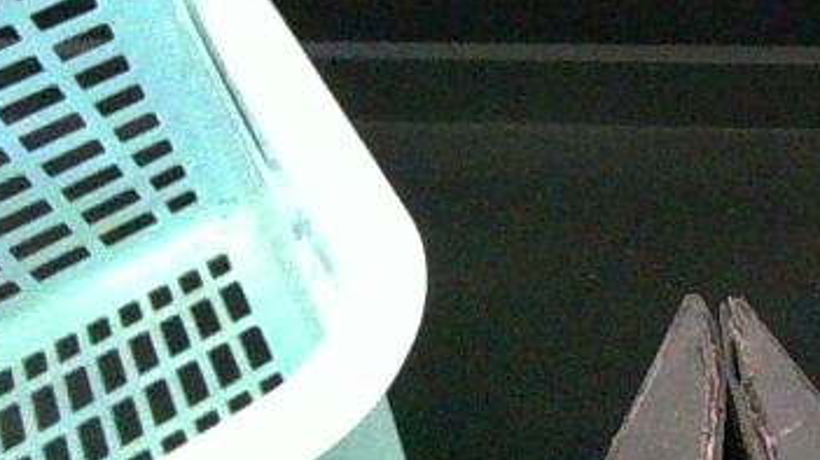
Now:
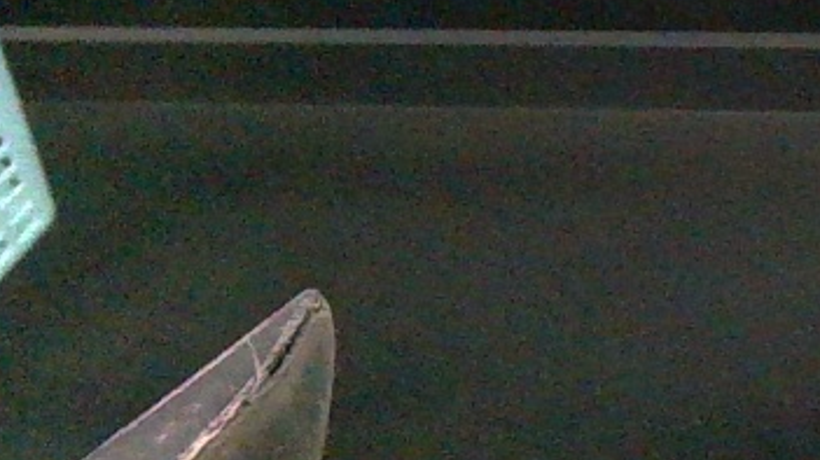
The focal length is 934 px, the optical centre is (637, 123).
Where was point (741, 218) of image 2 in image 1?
[742, 250]
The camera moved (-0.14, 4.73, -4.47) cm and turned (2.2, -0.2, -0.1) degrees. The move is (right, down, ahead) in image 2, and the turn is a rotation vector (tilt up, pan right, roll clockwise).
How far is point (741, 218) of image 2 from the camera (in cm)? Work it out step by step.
In image 1: (742, 250)
Lens distortion: small
Corrected for the turn = (742, 250) rotated by (-2.2, 0.2, 0.1) degrees = (746, 287)
Shift in y = 287 − 218 = 69 px
Pixels from centre = 287 − 123 = 164 px
Depth = (focal length × move down − pixels from centre × move ahead) ÷ shift = (934 × 4.73 − 164 × (-4.47)) ÷ 69 = (4417.82 − (-733.08)) ÷ 69 = 5150.9 ÷ 69 = 74.7 cm
